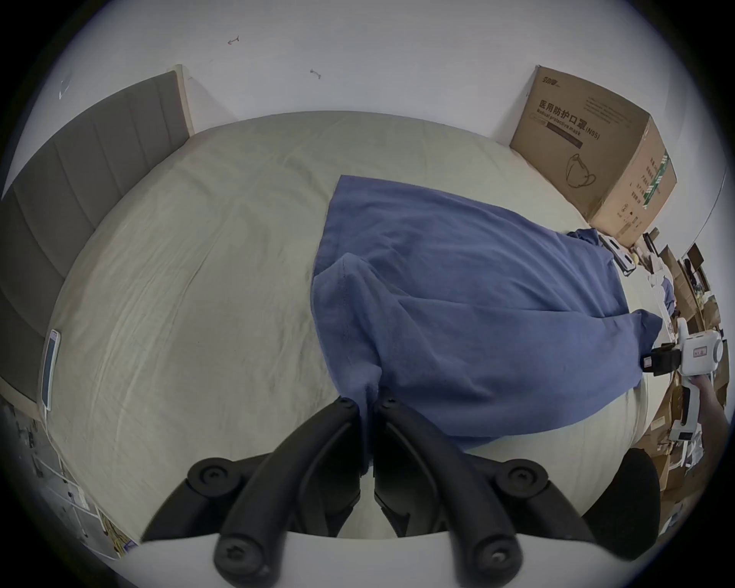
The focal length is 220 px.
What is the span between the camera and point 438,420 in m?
0.13

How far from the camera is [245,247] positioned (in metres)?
0.22

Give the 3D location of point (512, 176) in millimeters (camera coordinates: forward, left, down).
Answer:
(455, -400, -328)

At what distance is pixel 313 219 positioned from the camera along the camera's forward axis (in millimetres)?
252

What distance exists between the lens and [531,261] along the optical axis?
0.783ft

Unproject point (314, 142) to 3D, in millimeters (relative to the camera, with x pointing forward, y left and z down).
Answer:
(409, 123, -348)

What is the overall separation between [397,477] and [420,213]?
276 millimetres

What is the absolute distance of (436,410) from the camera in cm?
13.3

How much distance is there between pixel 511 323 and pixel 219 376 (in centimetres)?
26.9

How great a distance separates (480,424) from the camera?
128 millimetres

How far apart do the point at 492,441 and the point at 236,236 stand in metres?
0.34

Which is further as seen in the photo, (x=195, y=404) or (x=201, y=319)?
(x=201, y=319)

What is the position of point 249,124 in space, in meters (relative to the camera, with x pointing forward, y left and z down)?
(0.553, 0.433, -0.624)

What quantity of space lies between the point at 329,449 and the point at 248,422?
114 millimetres

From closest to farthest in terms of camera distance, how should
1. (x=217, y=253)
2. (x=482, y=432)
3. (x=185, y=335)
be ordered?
(x=482, y=432) < (x=185, y=335) < (x=217, y=253)

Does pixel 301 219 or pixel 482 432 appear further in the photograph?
pixel 301 219

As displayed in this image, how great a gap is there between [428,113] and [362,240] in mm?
882

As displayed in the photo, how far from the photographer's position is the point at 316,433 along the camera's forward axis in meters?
0.07

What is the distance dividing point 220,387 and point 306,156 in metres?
0.41

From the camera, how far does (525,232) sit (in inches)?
10.78

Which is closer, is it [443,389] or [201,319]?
[443,389]

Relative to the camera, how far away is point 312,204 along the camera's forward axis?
267 millimetres

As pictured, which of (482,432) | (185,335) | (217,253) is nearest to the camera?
(482,432)
